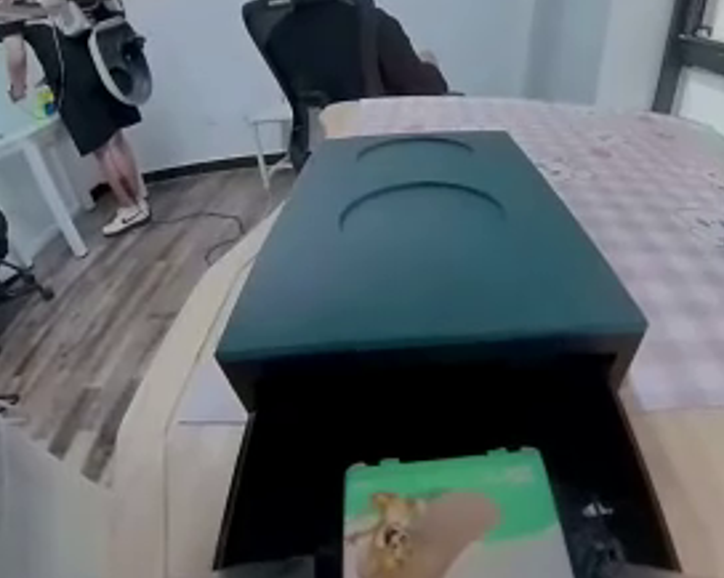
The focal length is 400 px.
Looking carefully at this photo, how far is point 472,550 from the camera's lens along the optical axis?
0.345ft

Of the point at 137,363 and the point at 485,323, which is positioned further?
the point at 137,363

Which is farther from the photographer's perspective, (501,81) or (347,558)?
(501,81)

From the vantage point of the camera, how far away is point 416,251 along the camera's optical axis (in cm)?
17.2

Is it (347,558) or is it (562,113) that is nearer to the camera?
(347,558)

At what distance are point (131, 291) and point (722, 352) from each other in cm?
208.0

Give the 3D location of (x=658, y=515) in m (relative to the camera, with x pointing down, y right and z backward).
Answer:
(0.062, 0.082, -0.080)

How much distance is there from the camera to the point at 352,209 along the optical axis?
0.709 ft

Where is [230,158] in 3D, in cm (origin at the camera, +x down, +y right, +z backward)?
(-94.4, -95.4, -294.4)

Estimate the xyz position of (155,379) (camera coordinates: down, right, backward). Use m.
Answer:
(0.050, -0.127, -0.235)

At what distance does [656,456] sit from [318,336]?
157mm

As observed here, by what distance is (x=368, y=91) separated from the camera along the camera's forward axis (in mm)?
1239

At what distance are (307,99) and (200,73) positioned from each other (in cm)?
173.4

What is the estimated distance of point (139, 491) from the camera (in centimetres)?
17.2

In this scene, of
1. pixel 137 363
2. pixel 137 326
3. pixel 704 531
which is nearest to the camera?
pixel 704 531

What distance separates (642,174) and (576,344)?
1.393 feet

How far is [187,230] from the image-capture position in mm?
2252

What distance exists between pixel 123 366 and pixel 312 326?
1549 millimetres

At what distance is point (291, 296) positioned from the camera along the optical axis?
6.18 inches

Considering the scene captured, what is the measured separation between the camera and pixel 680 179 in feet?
1.316

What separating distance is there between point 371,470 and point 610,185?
0.411 m

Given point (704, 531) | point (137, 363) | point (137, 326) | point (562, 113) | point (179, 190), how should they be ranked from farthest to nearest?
point (179, 190), point (137, 326), point (137, 363), point (562, 113), point (704, 531)

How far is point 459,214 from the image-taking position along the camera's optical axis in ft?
0.644
